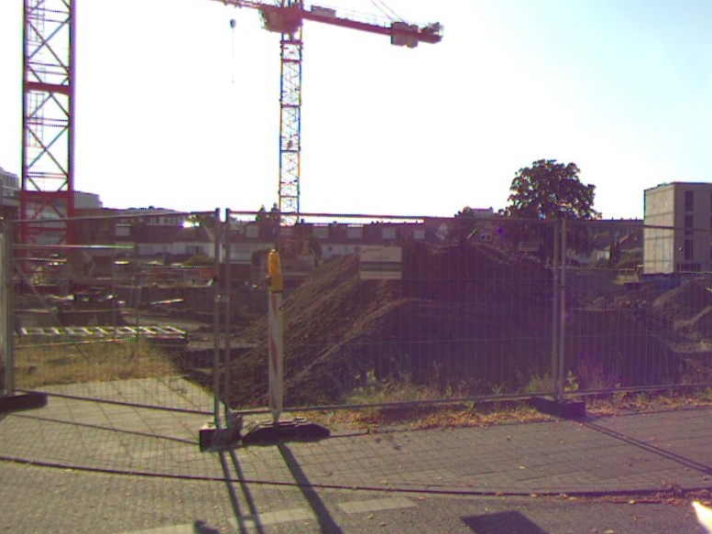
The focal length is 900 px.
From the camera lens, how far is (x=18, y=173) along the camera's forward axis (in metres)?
42.0

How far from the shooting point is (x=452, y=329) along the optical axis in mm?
14863

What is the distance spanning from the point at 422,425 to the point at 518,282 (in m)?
8.52

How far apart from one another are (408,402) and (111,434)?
108 inches

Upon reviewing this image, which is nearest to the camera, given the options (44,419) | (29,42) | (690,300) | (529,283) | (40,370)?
(44,419)

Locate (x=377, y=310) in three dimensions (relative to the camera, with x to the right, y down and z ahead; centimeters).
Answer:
(42, 70, 1550)

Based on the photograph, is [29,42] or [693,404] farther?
[29,42]

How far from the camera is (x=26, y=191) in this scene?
43.5 meters

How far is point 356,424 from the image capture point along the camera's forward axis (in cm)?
868

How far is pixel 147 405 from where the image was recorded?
33.1 ft

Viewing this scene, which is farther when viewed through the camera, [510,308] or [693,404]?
[510,308]

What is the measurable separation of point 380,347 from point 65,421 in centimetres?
620

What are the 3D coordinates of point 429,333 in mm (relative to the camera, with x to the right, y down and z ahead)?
(1211, 1045, 14651)

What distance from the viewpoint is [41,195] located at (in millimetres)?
44067

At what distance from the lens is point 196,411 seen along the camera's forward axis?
9.53 metres

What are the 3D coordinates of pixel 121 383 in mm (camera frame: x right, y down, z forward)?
(-2799, 1383, 11923)

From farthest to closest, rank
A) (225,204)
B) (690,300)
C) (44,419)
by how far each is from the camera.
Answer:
(690,300)
(44,419)
(225,204)

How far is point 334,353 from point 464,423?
652 centimetres

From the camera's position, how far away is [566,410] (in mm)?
9121

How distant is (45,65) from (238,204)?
1515 inches

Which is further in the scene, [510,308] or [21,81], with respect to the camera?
[21,81]

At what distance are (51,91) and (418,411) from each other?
3695 centimetres

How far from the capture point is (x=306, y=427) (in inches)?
331
